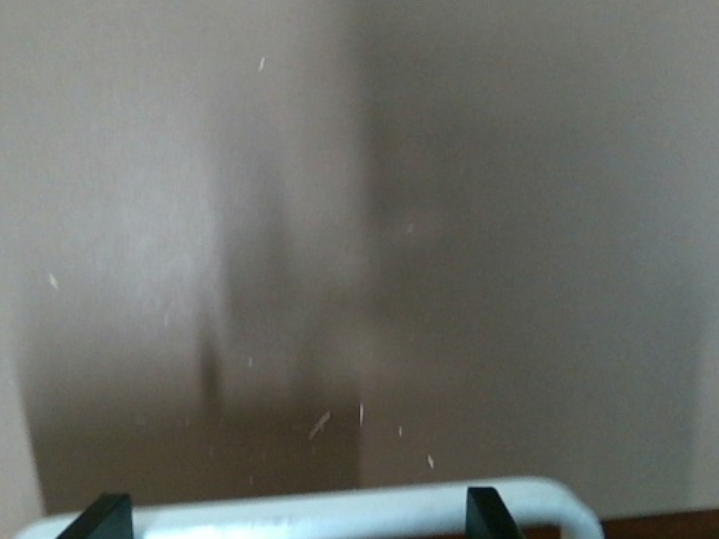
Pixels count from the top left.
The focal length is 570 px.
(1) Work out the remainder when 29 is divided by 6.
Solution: The remainder is 5, because 6 times 4 is 24 and 29 minus 24 is 5.
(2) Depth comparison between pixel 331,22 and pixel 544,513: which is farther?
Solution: Pixel 331,22.
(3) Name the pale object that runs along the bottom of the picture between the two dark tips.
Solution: A whitish rounded bar or rim
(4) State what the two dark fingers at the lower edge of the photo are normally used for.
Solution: They are normally used for gripping and holding objects.
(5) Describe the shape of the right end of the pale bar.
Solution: It is a smooth, rounded bend that curves downward.
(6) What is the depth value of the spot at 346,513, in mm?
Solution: 160 millimetres.
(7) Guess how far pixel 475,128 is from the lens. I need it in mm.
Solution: 280 millimetres.
